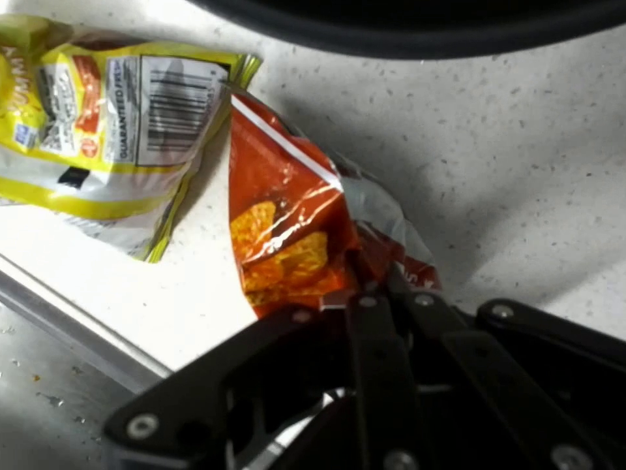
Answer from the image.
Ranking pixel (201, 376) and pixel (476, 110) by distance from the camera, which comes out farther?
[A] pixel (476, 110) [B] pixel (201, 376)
[A]
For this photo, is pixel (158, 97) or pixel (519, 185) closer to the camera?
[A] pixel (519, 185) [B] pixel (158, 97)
[B]
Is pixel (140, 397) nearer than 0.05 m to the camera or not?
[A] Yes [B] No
[B]
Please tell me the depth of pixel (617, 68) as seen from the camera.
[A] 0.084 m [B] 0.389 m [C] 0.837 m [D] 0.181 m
[D]
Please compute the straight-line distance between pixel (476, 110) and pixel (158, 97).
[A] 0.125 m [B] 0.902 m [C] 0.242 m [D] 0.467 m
[A]
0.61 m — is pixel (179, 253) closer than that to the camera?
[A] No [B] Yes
[B]
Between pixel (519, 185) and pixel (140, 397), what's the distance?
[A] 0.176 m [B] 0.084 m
[A]
